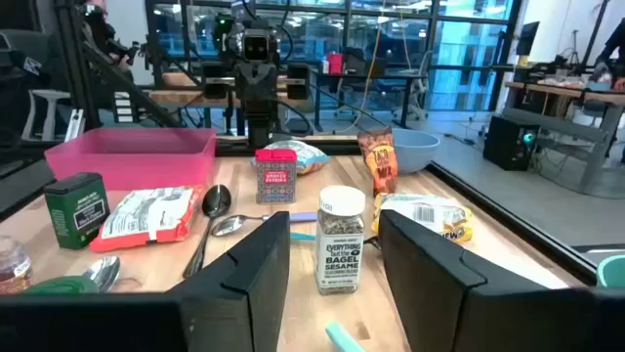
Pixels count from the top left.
(1) Verify: width of the spice jar at pixel (342, 201) > 2 cm?
Options: Yes | No
Solution: Yes
(2) Which is the closer of the two, the spice jar at pixel (342, 201) or the orange-and-dark printed sachet?
Options: the spice jar | the orange-and-dark printed sachet
Solution: the spice jar
